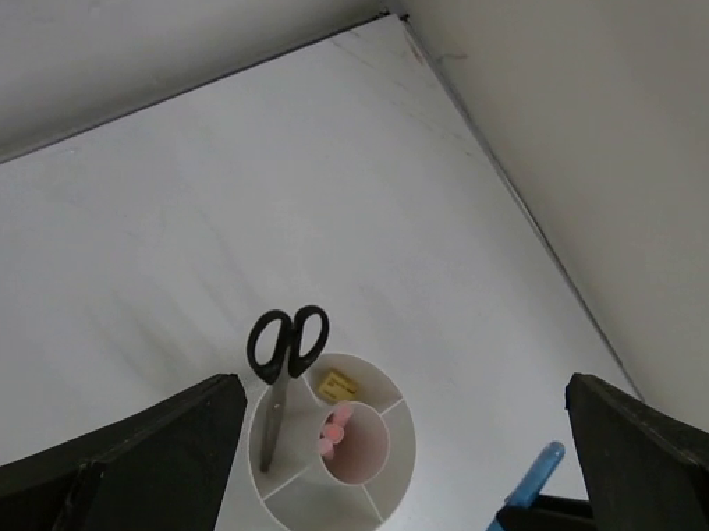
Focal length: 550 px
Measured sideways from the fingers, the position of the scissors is 3.8 in left.
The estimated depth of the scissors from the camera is 15.9 in.
